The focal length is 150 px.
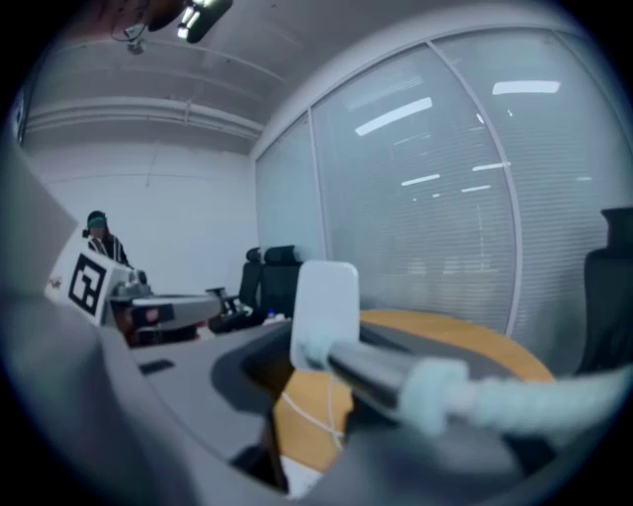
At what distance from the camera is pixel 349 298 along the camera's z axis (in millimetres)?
85

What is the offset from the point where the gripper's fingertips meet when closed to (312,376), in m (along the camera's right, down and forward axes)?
(-0.018, 0.322, 0.254)

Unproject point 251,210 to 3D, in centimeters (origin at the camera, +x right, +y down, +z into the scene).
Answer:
(-90.1, -51.8, 181.9)

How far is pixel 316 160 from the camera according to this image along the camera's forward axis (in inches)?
41.39

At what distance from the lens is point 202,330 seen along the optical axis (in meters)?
1.39

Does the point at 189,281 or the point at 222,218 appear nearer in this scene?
the point at 189,281

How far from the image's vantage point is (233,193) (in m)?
1.75

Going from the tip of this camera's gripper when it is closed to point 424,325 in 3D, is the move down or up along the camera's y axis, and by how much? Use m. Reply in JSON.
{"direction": "down", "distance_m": 0.280}

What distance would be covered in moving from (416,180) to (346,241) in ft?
1.75

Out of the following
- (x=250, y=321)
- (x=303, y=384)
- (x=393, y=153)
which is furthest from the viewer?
(x=250, y=321)

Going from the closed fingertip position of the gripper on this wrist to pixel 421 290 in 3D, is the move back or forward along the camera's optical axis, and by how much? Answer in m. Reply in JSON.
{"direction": "forward", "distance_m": 0.546}

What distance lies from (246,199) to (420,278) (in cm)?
209.9

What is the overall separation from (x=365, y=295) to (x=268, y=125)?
2213mm

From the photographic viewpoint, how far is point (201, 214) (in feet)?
4.86

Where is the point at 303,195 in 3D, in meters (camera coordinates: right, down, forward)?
(-0.143, -0.451, 1.190)

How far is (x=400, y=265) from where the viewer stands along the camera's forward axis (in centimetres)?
72.7

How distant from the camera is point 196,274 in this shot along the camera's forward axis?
4.641 ft

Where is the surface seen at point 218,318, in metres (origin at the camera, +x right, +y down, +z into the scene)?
(-1.087, 0.739, 1.317)

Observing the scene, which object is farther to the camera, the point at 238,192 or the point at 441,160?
the point at 238,192

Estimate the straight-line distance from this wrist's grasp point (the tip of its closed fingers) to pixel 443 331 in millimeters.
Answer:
671

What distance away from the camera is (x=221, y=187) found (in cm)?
164.2

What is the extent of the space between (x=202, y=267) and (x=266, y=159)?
1.49m

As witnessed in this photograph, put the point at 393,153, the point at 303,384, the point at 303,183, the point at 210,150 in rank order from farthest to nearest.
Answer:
the point at 210,150 > the point at 303,183 > the point at 393,153 > the point at 303,384

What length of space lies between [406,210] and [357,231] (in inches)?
12.16

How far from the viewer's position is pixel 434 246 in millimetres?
601

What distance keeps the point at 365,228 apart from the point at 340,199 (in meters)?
0.27
